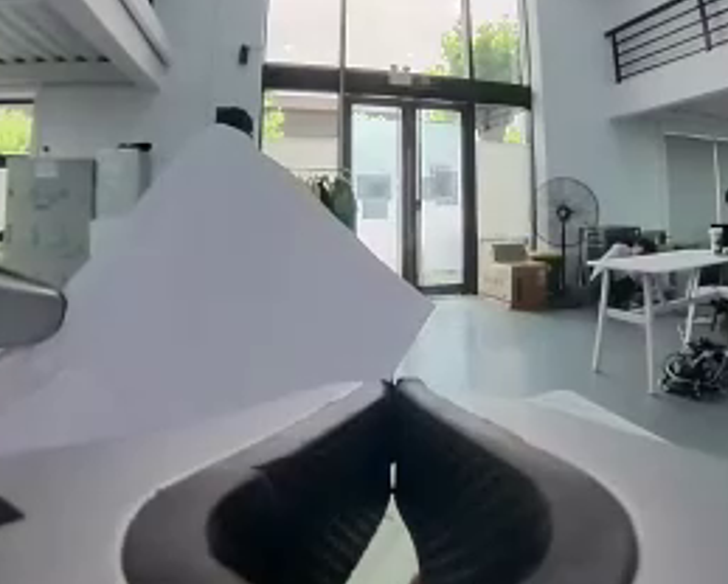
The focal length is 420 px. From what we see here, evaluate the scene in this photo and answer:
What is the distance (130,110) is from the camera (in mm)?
4068

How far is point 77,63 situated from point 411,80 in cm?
399.7

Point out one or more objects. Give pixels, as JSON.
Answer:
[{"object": "sheet", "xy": [189, 287]}]

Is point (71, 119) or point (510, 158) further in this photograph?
point (510, 158)

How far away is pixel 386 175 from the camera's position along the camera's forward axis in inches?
202.84

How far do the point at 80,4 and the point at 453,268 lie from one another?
4927 mm

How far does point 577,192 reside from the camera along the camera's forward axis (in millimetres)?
4677

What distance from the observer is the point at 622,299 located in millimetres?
4446

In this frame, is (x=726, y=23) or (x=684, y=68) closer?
(x=726, y=23)

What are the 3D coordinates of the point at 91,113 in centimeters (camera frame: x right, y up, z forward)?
(-304.6, 177.8, 397.8)

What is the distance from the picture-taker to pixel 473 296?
556.8 centimetres

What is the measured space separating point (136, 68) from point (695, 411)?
5136 mm

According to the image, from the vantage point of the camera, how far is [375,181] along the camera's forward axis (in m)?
5.13

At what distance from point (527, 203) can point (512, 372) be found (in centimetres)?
331.7

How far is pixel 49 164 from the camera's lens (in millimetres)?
3657

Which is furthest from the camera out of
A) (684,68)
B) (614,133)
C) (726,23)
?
(614,133)

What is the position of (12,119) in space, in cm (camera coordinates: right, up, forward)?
(-418.2, 173.3, 396.0)

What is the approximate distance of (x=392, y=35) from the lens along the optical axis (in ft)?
15.44
